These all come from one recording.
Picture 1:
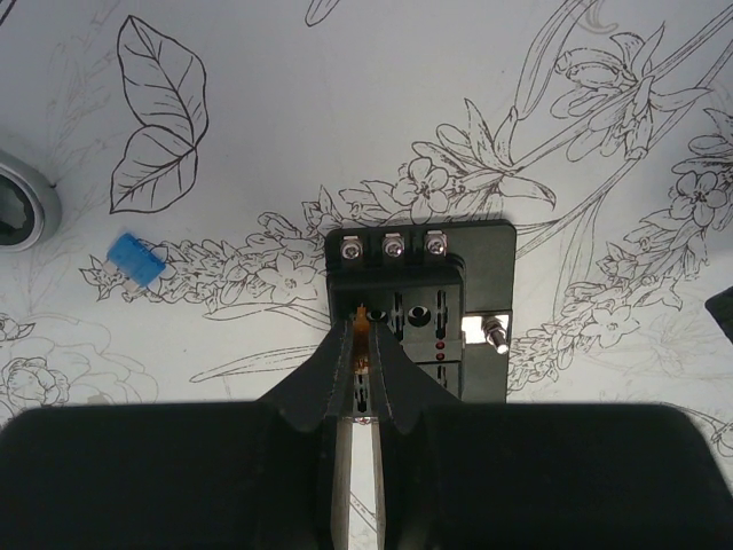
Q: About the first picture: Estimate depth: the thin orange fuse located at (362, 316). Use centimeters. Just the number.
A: 15.3
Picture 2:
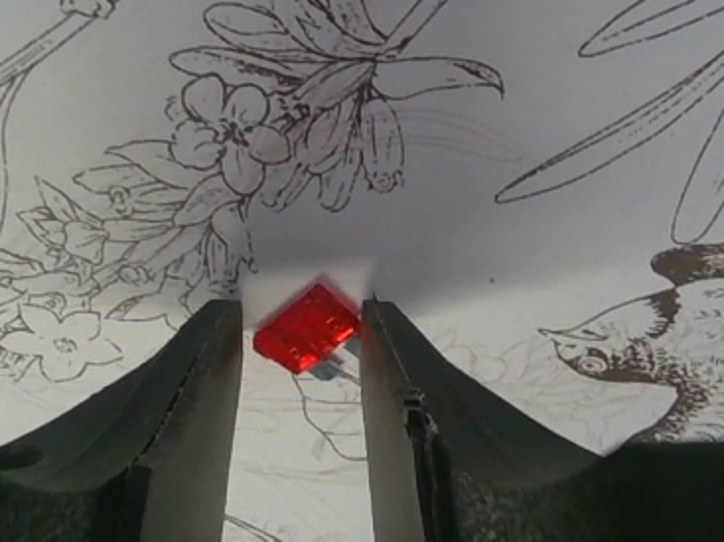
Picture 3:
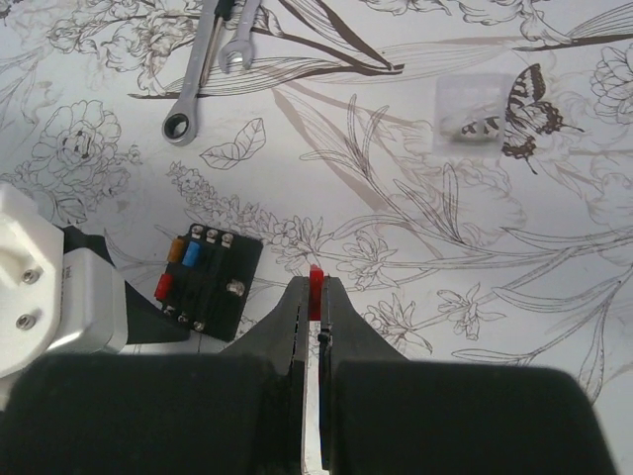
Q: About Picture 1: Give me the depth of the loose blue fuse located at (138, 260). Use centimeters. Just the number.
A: 16.9
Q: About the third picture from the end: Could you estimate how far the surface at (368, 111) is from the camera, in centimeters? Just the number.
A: 15.3
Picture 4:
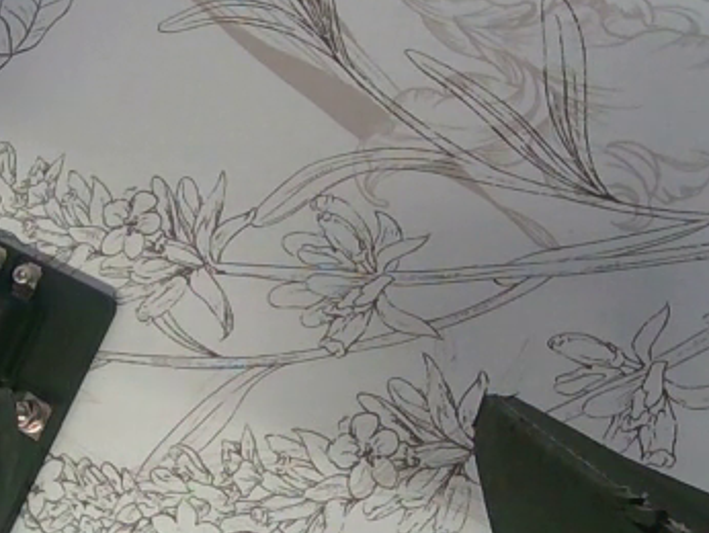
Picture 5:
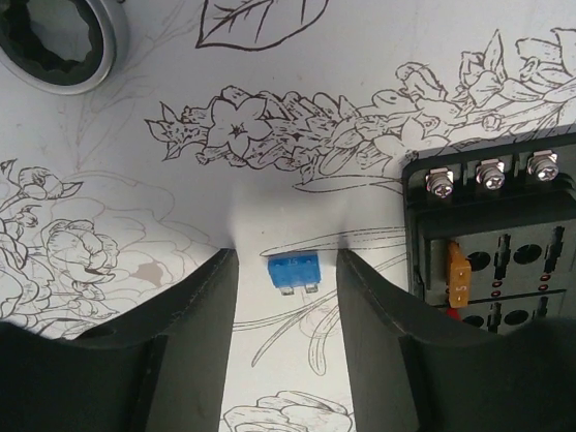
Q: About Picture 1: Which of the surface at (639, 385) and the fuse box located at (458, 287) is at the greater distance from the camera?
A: surface at (639, 385)
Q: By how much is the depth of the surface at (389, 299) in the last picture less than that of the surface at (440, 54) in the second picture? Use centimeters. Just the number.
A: 3.2
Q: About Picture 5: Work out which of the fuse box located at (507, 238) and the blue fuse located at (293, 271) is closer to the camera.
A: fuse box
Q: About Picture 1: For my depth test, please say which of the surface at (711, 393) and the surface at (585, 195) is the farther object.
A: surface at (711, 393)
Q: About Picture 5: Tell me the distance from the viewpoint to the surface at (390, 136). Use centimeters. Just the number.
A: 12.3
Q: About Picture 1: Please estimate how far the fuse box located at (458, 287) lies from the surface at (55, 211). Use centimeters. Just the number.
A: 14.8
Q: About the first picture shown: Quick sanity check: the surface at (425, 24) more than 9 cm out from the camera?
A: Yes
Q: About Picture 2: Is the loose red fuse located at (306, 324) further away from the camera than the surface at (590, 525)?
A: Yes
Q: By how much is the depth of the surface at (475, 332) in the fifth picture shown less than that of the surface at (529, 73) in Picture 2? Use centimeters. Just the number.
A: 5.4
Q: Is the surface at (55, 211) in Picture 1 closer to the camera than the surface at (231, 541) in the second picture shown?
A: Yes
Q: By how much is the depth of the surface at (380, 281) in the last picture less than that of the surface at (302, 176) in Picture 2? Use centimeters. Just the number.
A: 2.9
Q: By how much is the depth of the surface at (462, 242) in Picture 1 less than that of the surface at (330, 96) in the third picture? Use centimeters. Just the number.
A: 17.2
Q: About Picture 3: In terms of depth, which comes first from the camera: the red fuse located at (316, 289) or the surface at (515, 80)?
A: red fuse located at (316, 289)
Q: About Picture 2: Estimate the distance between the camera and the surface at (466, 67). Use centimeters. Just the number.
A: 12.8
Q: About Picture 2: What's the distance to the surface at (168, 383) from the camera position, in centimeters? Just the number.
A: 9.7
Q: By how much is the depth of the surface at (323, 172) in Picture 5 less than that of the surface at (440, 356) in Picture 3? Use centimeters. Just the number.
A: 14.1
